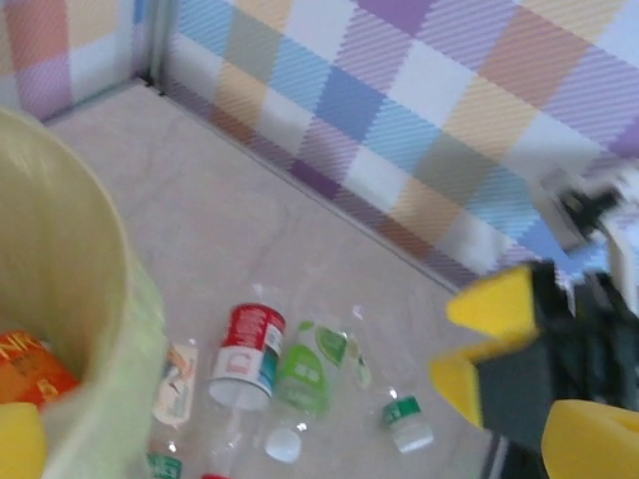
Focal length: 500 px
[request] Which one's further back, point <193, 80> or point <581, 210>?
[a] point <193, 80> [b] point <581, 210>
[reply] a
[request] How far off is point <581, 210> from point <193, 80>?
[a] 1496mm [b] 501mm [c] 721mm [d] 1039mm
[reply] c
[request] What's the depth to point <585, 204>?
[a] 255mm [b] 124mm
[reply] a
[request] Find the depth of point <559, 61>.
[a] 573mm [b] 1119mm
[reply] a
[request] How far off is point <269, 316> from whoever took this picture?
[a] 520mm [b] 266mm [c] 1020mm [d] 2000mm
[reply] a
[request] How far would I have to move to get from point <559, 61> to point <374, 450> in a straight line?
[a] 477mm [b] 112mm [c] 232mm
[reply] a
